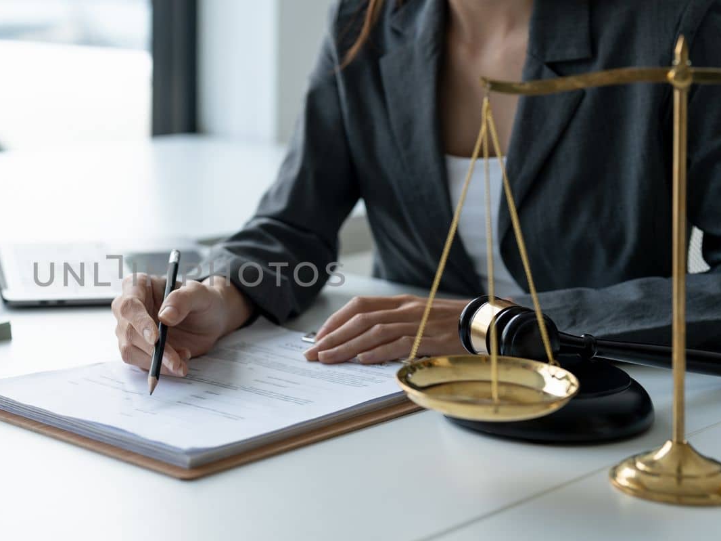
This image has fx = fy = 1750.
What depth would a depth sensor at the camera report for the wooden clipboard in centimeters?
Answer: About 112 cm from the camera.
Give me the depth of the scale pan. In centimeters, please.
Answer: Maybe 110 cm.
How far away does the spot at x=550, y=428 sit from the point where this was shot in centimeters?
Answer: Estimated at 114 cm.
